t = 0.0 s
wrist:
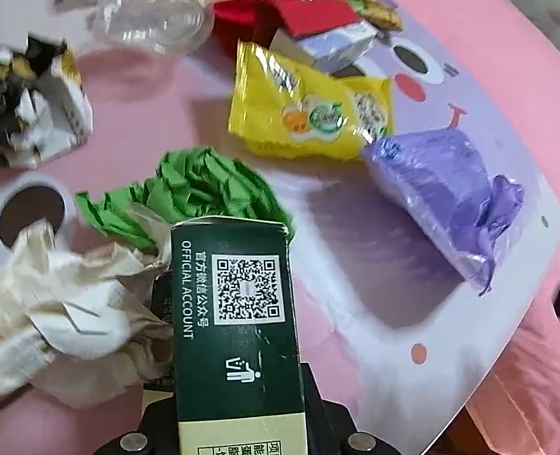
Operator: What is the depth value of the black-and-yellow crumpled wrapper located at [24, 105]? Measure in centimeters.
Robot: About 16.0 cm.
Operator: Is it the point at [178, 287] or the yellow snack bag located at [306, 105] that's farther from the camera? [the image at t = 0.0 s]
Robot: The yellow snack bag located at [306, 105].
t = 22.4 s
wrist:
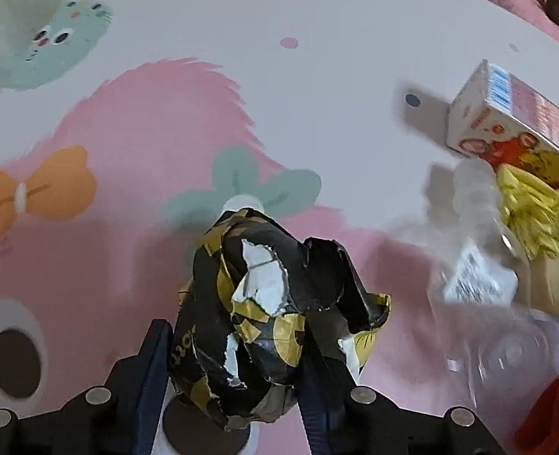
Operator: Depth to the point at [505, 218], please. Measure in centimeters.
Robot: About 15.2 cm.
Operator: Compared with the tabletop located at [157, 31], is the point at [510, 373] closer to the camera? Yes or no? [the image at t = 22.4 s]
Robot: Yes.
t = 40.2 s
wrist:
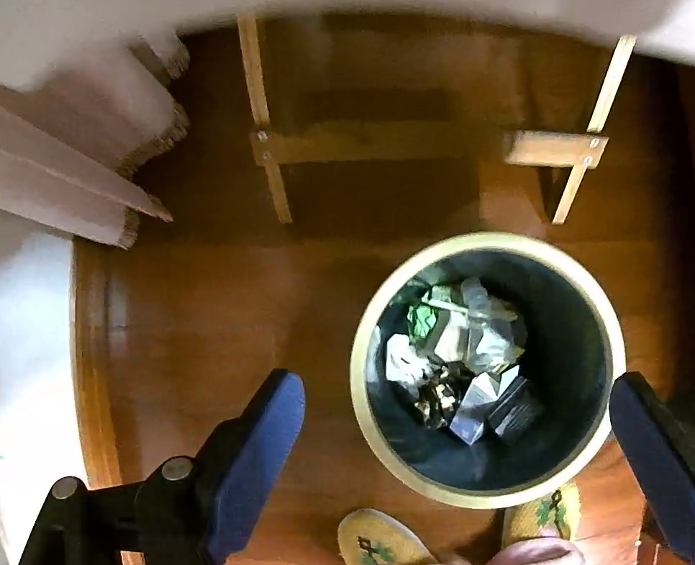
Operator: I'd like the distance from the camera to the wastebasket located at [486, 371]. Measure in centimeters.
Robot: About 44.5 cm.
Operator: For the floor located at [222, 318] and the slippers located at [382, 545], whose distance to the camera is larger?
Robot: The floor.
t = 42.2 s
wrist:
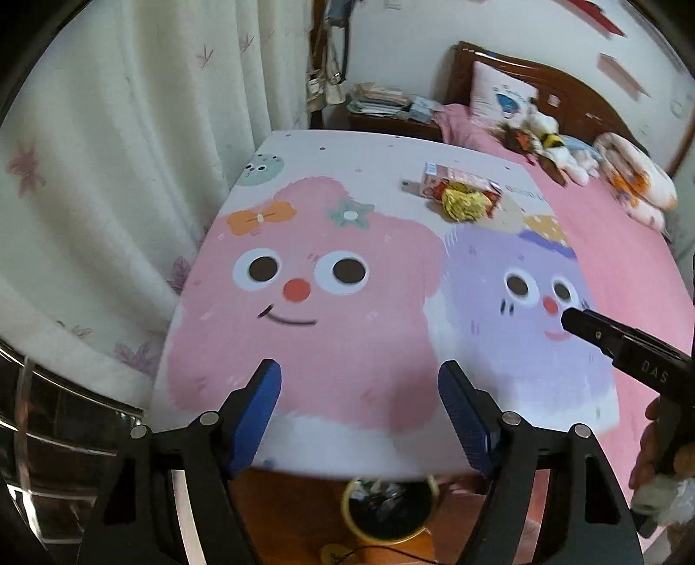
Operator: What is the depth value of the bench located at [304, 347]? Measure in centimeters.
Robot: About 29.0 cm.
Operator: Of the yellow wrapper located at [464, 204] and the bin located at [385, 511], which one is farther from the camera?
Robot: The bin.
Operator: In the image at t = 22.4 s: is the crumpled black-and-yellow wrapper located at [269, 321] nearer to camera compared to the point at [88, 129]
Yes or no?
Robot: Yes.
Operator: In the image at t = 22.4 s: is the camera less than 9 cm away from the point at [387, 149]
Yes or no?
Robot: No.
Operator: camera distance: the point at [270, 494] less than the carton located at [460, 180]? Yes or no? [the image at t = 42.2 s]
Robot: No.
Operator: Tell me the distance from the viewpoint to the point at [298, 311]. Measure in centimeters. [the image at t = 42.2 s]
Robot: About 31.2 cm.
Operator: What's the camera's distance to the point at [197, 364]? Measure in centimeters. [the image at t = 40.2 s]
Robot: About 60.3 cm.
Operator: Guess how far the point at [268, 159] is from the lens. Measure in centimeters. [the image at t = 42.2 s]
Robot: About 48.6 cm.
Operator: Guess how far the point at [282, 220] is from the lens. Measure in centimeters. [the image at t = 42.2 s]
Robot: About 39.1 cm.
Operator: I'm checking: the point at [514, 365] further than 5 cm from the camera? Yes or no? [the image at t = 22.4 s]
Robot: Yes.
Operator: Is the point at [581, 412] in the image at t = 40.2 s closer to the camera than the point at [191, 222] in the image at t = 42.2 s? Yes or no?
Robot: Yes.
